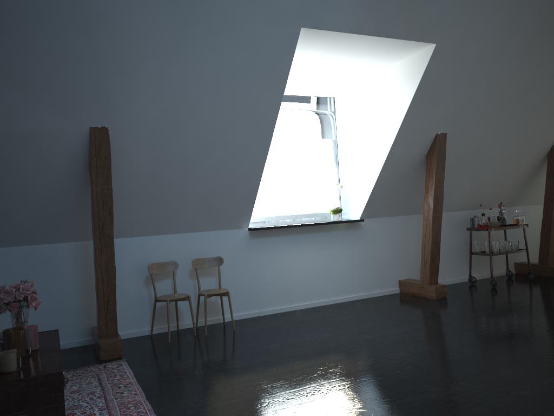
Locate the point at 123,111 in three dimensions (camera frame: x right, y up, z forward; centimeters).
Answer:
(-121, 75, 376)

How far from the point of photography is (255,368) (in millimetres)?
3462

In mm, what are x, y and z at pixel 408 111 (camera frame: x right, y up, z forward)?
(1345, 985, 4920)

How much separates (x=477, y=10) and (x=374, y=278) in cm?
309

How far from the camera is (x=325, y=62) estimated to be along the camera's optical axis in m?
4.86

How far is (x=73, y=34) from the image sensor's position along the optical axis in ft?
10.7

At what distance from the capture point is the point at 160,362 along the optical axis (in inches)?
147

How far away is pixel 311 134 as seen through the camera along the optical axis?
1153 cm

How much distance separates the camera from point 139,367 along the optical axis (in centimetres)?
365

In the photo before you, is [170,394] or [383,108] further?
[383,108]

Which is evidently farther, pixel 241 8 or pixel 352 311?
pixel 352 311

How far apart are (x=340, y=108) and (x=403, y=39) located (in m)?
1.65

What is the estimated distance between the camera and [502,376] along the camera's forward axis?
3.02 m

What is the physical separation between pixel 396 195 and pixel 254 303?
83.4 inches

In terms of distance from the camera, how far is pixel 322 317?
4.90m

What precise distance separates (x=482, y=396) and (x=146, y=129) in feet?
10.1

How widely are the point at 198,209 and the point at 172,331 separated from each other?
1227mm

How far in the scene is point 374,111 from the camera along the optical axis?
17.6ft

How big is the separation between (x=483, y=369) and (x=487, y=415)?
27.9 inches

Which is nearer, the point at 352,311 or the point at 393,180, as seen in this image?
the point at 352,311

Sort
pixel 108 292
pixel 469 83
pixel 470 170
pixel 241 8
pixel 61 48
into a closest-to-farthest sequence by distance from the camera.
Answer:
1. pixel 61 48
2. pixel 241 8
3. pixel 108 292
4. pixel 469 83
5. pixel 470 170

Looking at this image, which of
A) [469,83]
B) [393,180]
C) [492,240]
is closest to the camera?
[469,83]

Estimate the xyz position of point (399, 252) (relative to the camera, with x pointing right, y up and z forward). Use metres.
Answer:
(1.53, -0.56, 6.01)
